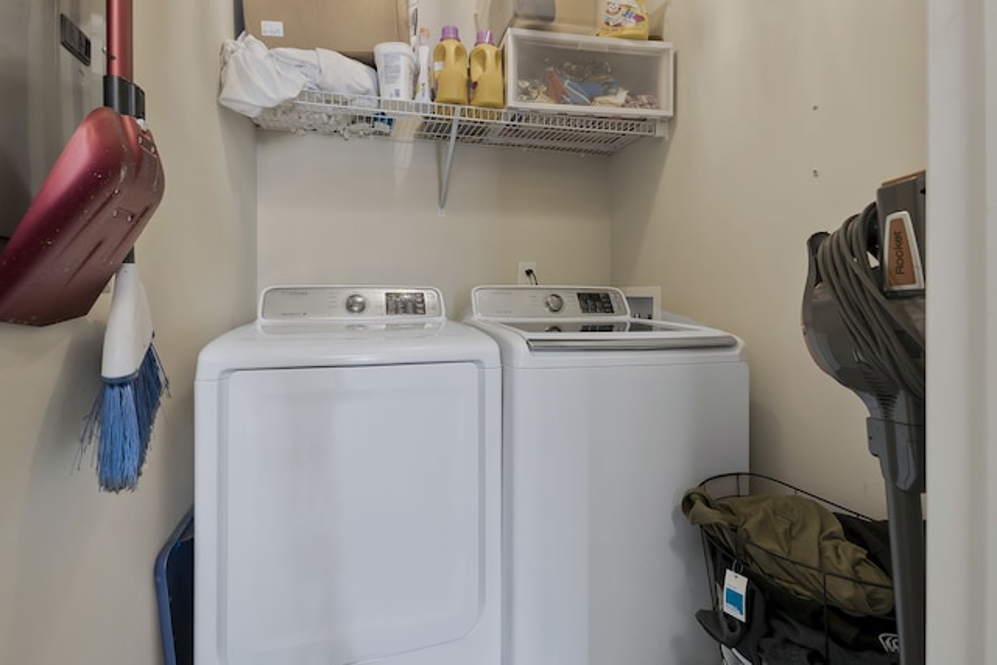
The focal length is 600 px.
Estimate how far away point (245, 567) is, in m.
1.279
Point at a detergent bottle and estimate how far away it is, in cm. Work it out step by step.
Pixel: (424, 70)
Opposite edges: (424, 28), (424, 109)
Apparent span = 109 − 28 = 81 px
True span ≈ 25.6 cm
Depth = focal length × true span ÷ apparent span = 600 × 25.6 ÷ 81 = 189.6 cm
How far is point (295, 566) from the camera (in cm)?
130.0
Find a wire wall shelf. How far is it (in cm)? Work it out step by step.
Pixel: (458, 125)
Opposite edges: (253, 119), (664, 134)
Apparent span = √((664 − 253)² + (134 − 119)²) = 411 px
True span ≈ 138.7 cm
Depth = focal length × true span ÷ apparent span = 600 × 138.7 ÷ 411 = 202.5 cm
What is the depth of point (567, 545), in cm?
136.0
